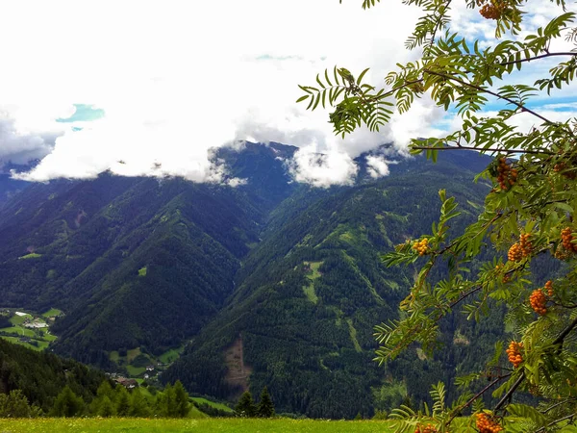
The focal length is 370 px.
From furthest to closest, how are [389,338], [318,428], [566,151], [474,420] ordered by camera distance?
[318,428] → [389,338] → [474,420] → [566,151]

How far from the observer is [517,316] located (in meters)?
3.85

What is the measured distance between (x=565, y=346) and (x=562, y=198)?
1.63 meters

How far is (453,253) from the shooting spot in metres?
2.22

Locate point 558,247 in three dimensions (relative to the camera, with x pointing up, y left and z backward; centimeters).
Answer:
(-24, -211, -288)

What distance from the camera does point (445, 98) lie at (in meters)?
2.53

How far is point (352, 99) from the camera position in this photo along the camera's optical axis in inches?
92.2

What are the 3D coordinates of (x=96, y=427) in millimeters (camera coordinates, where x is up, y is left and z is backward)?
(-12197, 11085, -21203)

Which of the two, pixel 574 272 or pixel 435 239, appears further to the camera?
pixel 574 272

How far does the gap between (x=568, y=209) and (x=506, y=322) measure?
128 inches

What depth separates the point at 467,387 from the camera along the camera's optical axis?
275 cm

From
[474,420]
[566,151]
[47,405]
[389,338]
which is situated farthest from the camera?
[47,405]

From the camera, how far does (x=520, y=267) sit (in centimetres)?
300

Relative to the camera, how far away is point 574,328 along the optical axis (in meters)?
2.67

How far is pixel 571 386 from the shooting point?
248cm

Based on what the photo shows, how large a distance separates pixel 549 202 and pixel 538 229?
1.57 m

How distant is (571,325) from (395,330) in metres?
1.16

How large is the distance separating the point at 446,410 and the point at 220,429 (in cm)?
2364

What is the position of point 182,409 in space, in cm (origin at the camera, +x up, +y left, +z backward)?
(-2300, 1268, -4378)

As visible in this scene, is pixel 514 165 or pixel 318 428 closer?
pixel 514 165

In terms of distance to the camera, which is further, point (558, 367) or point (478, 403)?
point (478, 403)

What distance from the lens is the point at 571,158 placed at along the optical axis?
81.5 inches

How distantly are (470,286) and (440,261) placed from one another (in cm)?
83
